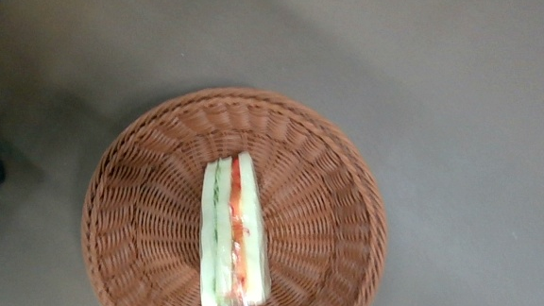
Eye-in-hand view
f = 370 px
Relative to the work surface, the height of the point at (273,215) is 20 mm.
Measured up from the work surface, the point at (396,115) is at 0 mm.
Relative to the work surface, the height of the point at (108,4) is 0 mm.
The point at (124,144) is 56 mm above the work surface.
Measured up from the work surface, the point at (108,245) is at 39 mm.
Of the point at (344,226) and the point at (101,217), the point at (101,217) is higher.
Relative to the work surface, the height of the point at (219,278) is 119 mm.
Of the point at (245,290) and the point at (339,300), the point at (339,300) is lower.
